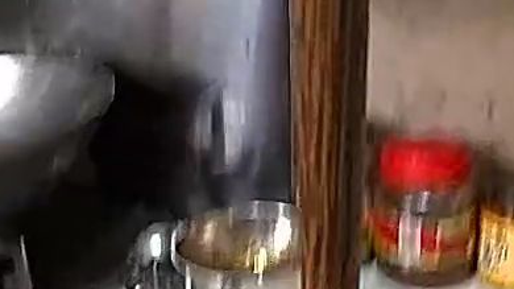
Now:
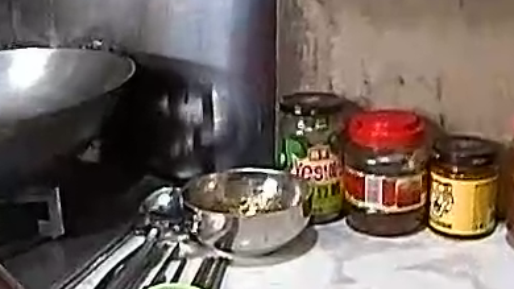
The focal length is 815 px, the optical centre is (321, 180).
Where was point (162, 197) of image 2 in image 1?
[153, 246]
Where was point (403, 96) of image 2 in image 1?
[447, 116]
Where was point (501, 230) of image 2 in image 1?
out of view
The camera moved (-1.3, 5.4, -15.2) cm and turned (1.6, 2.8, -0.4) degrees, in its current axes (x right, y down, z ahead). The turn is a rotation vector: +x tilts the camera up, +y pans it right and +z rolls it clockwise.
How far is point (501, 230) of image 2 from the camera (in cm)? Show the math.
In image 1: out of view, so can't triangulate
Depth ~ 82.8 cm
